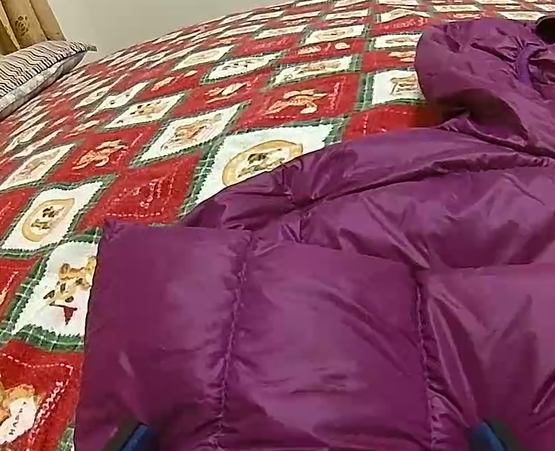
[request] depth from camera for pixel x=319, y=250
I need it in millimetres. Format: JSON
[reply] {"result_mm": 135}
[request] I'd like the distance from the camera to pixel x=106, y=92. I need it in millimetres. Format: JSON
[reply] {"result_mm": 632}
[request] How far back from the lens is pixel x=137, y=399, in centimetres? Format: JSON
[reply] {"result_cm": 11.1}
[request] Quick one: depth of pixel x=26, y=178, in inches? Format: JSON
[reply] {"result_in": 15.7}
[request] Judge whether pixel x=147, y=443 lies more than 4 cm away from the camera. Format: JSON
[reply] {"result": true}
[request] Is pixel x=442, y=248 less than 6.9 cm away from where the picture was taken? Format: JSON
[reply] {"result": false}
